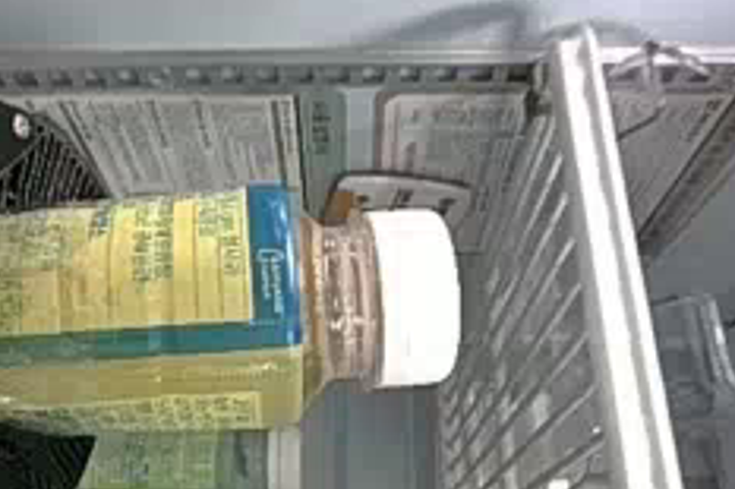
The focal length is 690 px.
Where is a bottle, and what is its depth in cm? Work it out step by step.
Location: (143, 313)
Edge pixels: (99, 206), (109, 430)
Size in the image = sqrt((109 - 99)^2 + (430 - 206)^2) = 224 px
Physical size: about 4.7 cm
Distance from the camera = focal length * physical size / size in the image = 690 * 4.7 / 224 = 14.5 cm
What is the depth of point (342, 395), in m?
0.537
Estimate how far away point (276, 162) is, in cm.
32.9
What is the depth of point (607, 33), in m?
0.252
